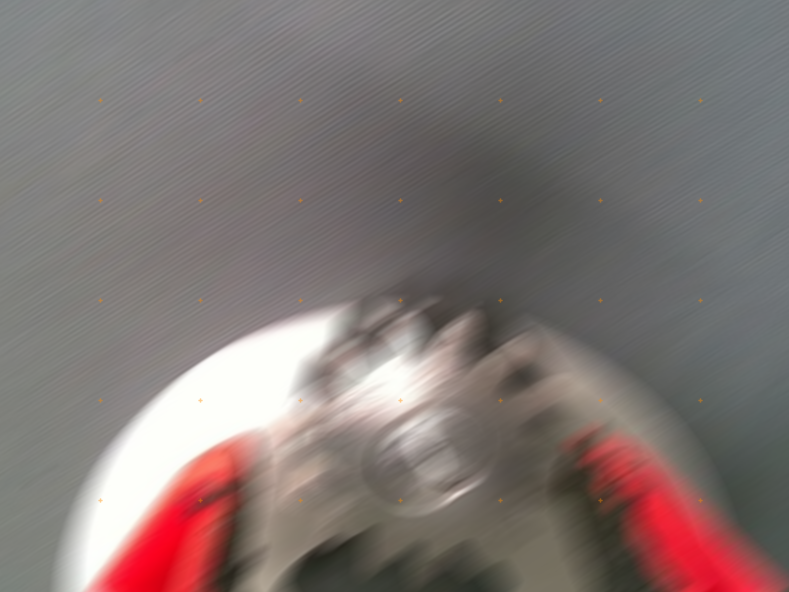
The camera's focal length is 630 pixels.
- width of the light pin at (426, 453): 14 mm
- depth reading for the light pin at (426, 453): 92 mm
